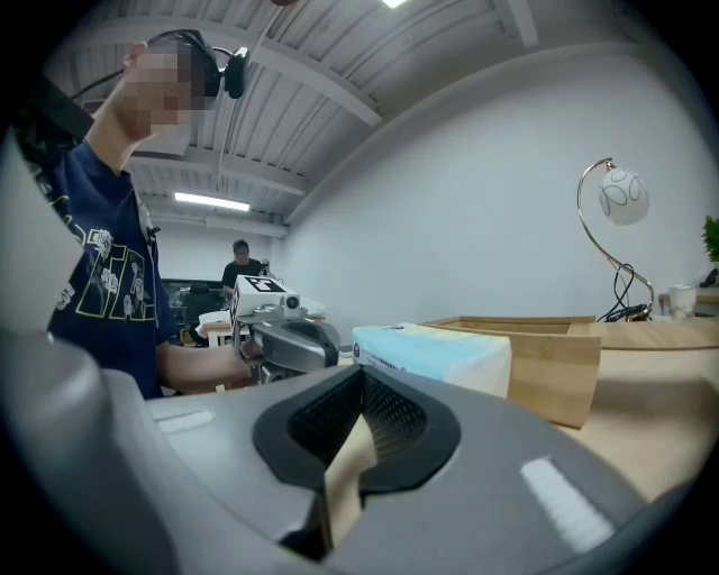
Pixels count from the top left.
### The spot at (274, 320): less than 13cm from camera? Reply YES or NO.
NO

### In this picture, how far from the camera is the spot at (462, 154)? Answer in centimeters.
101.4

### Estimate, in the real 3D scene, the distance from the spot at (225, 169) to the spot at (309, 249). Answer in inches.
80.2

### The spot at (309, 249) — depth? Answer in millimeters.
2877

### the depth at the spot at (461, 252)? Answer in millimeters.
1100

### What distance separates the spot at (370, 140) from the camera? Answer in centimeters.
172.6

